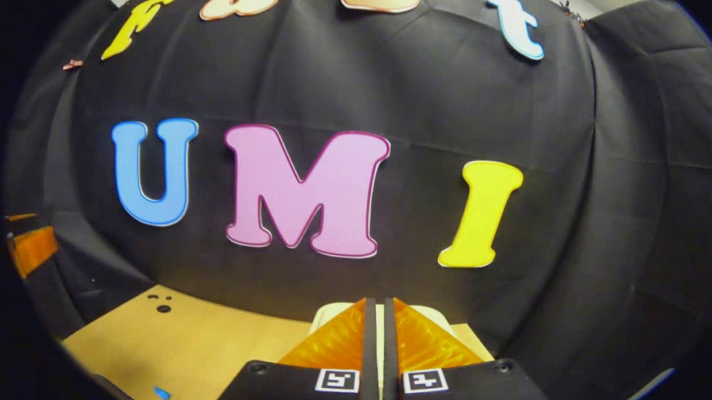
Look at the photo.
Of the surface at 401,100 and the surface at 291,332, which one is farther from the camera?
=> the surface at 291,332
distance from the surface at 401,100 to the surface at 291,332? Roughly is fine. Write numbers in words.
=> seventy-five centimetres
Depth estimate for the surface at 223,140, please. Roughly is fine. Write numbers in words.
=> forty-nine centimetres
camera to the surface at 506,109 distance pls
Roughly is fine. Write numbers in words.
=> forty-nine centimetres
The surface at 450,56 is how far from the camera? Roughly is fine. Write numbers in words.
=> forty-seven centimetres
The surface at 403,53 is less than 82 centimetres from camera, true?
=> yes
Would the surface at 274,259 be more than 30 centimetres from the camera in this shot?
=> yes
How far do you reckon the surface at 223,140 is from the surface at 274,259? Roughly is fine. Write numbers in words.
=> thirty-three centimetres
